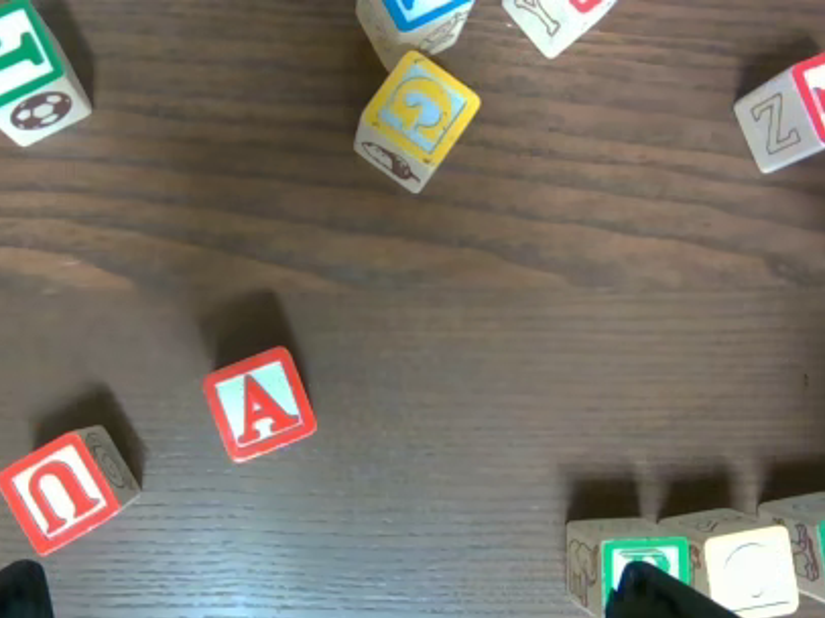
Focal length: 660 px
I'm curious how wide the cube at (417, 114) is. Answer: 0.030m
What's the camera's distance to the cube at (417, 114)? Answer: 0.217m
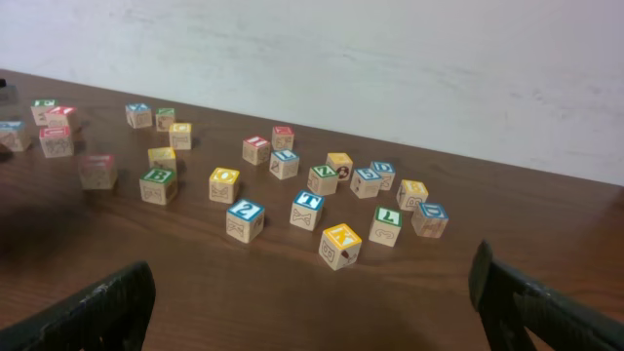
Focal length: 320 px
What's the camera's distance to the yellow block at (224, 175)? Answer: 0.377m
